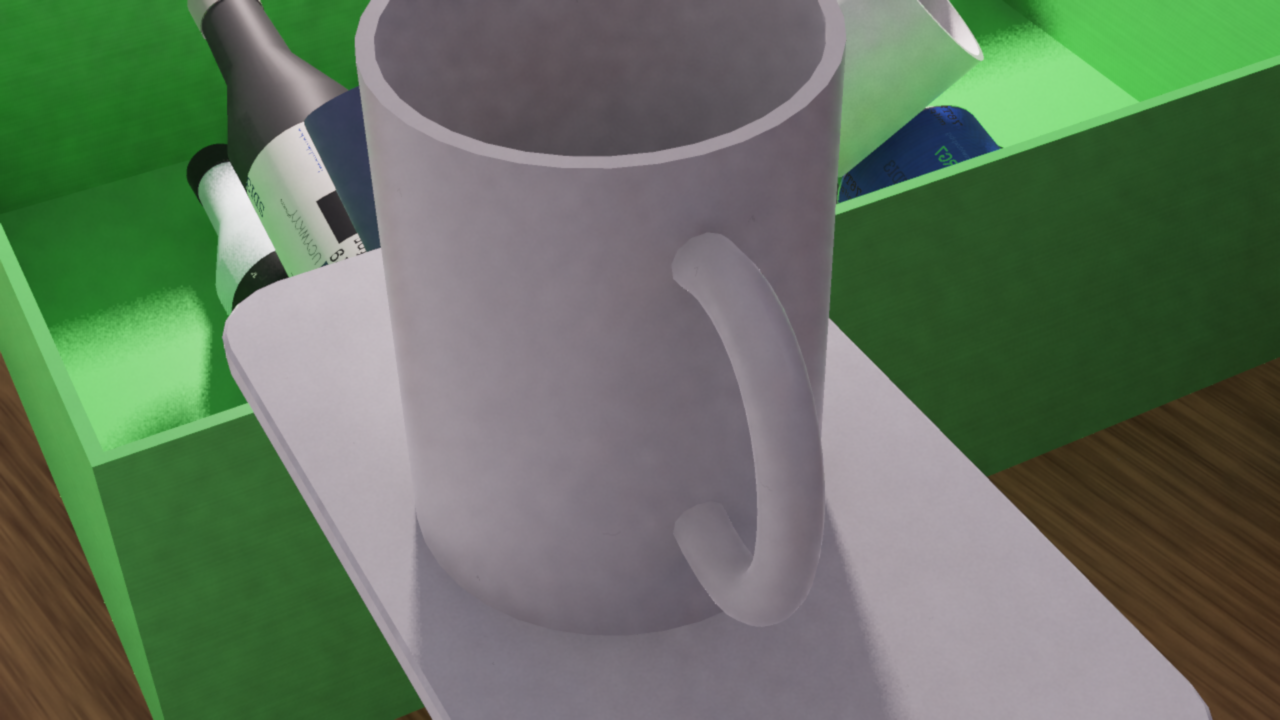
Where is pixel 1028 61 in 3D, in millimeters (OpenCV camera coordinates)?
(217, -167, 1053)

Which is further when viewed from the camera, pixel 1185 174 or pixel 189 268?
pixel 189 268

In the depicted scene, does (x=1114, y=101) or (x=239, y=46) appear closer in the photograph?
(x=239, y=46)

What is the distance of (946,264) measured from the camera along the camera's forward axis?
71.1cm

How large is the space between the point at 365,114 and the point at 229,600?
0.372 meters

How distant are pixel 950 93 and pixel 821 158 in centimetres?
75.8

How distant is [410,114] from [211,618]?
0.392 metres

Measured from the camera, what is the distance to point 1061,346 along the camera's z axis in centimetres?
77.7

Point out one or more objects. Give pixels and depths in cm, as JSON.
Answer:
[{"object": "mug", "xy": [600, 291], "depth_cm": 28.4}]

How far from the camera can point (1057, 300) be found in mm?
757

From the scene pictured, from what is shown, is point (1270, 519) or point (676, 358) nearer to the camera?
point (676, 358)

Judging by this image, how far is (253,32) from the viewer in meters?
0.816

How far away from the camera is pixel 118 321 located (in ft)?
2.925

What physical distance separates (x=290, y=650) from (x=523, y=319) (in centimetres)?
40.3

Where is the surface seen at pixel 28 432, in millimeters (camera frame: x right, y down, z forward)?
(-272, 32, 838)

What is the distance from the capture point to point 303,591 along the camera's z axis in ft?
2.130

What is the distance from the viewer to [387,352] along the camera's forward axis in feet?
1.298

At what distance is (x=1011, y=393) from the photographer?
780 millimetres
